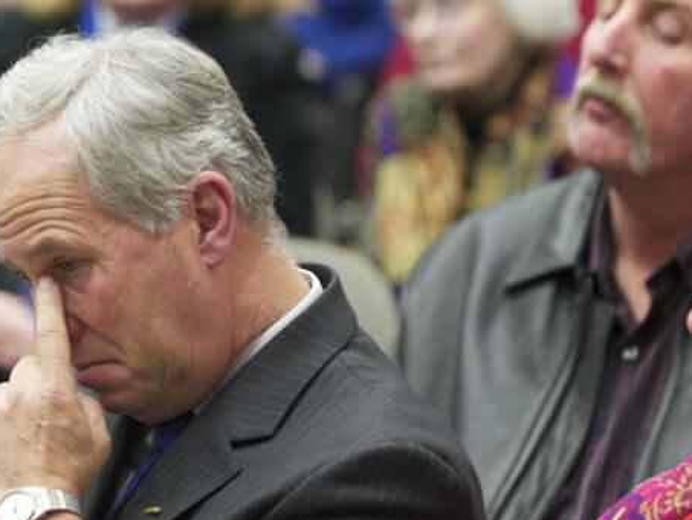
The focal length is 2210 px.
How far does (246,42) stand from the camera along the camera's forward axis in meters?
4.41

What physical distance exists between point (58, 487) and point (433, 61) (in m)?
2.40

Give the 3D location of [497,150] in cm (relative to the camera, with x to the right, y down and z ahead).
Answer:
(28, -21, 419)

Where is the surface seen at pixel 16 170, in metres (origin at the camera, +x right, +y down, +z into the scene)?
(-0.30, -0.08, 2.00)

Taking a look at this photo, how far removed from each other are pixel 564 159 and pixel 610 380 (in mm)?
1360

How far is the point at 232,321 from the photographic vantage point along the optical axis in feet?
6.69

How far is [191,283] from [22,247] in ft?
0.52

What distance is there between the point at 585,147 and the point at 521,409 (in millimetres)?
337

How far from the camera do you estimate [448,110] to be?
13.9 ft

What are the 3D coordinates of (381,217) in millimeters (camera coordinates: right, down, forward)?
(67, -80, 4254)

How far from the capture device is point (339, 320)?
208cm

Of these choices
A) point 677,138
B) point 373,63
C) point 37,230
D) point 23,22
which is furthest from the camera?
point 373,63

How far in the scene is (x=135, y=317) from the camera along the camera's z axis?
6.52 feet

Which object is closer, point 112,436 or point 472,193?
point 112,436

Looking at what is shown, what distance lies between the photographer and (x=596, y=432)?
2.74 metres

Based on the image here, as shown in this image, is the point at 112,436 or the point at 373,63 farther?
the point at 373,63

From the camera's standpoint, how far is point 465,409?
2866mm

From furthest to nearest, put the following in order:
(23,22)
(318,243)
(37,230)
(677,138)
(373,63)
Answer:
1. (373,63)
2. (23,22)
3. (318,243)
4. (677,138)
5. (37,230)

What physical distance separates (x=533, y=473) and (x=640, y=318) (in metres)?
0.23

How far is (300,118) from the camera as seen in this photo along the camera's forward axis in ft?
14.5

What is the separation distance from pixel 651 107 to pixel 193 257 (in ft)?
3.16

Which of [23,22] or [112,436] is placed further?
[23,22]

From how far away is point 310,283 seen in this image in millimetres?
2125
